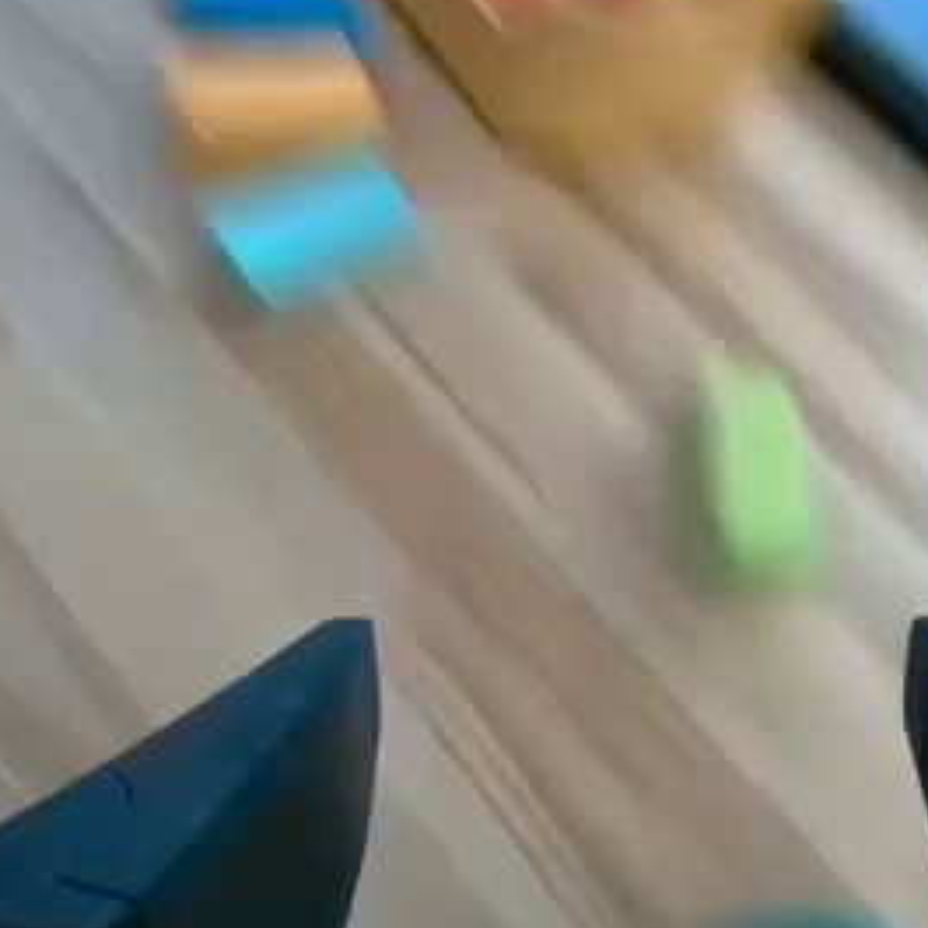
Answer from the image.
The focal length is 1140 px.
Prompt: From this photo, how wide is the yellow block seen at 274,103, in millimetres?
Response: 38 millimetres

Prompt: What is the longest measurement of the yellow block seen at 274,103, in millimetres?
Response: 62 millimetres

